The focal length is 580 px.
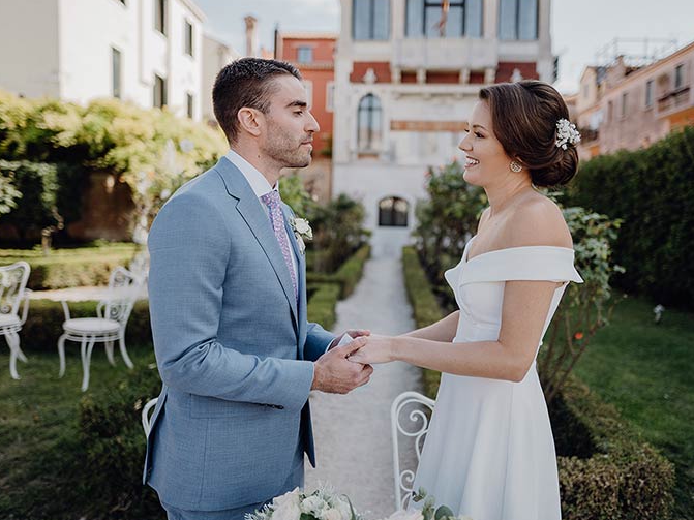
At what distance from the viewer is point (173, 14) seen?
21408 mm

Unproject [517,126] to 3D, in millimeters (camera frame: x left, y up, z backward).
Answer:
(-521, 407, -1748)

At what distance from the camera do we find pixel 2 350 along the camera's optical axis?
23.5 feet

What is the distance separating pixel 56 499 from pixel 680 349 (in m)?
7.19

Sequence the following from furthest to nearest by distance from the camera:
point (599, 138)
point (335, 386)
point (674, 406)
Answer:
1. point (599, 138)
2. point (674, 406)
3. point (335, 386)

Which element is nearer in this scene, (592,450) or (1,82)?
(592,450)

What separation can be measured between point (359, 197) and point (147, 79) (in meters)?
8.92

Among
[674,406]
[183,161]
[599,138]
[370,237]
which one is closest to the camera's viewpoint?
[674,406]

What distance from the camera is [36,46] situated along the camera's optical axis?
15090 millimetres

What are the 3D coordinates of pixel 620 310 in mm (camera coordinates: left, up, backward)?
(-4958, -919, -10290)

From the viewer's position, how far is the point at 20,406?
5.30 meters

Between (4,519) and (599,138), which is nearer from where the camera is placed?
(4,519)

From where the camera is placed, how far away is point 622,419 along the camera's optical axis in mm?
3972

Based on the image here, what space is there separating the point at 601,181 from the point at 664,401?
979 centimetres

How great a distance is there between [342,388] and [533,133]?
37.7 inches

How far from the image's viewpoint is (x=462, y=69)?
23564mm

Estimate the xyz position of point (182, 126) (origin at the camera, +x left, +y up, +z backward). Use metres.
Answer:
(4.67, 3.80, -16.77)

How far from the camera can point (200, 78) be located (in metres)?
24.8

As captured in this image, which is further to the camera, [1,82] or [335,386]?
[1,82]

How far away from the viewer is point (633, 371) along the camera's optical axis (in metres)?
6.55

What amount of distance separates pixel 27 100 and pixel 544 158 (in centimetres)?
1598

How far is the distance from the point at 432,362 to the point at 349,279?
1016 centimetres

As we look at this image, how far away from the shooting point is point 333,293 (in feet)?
30.8
